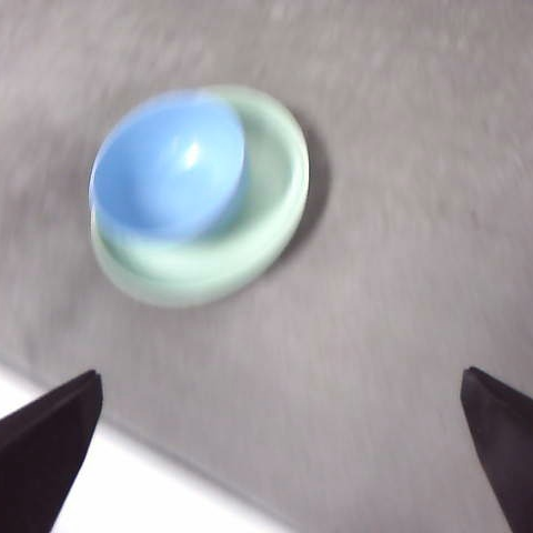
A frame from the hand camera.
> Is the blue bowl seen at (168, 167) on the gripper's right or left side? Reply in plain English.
From what I can see, left.
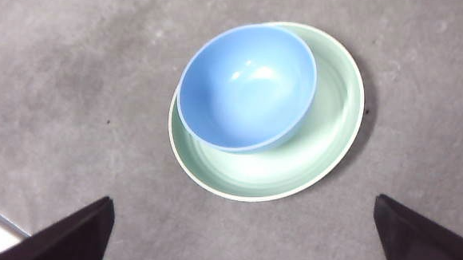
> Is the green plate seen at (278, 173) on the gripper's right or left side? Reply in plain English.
From what I can see, right.
